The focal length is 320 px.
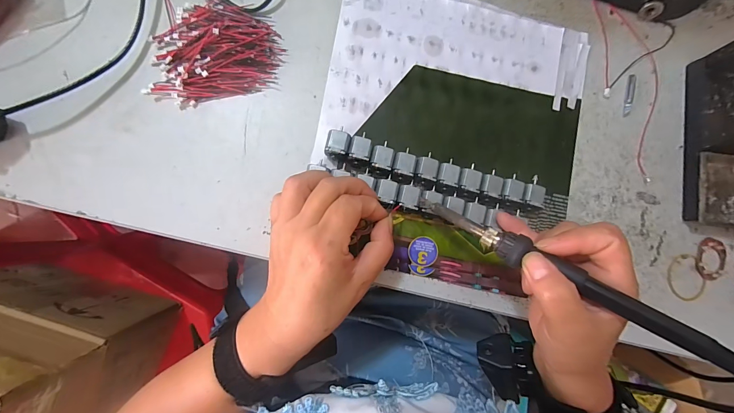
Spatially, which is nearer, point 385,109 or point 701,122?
point 385,109

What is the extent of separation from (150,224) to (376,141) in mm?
198

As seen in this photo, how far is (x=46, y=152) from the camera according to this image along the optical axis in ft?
0.84

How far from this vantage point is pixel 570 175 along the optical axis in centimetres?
30.4

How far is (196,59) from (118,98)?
73 mm

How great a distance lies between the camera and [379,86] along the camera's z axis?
0.941 ft

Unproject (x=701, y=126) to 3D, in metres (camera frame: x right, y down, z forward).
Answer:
(0.331, -0.079, 0.317)

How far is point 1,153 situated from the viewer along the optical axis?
0.821 feet

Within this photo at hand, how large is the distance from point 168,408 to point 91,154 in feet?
0.67

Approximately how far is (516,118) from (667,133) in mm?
163

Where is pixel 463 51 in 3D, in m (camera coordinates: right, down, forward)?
(0.089, -0.143, 0.297)

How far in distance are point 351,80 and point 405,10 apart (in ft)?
0.27

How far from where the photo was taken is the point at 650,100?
318 millimetres

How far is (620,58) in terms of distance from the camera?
1.042 feet

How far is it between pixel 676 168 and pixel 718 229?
7.1cm

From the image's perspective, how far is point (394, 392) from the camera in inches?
8.57

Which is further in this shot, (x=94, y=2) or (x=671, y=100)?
(x=671, y=100)

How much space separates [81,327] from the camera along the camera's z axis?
37.0 centimetres

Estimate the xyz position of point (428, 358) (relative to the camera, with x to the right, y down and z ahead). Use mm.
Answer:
(70, 175, 370)

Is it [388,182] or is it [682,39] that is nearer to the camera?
[388,182]

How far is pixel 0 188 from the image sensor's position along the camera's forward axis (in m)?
0.25
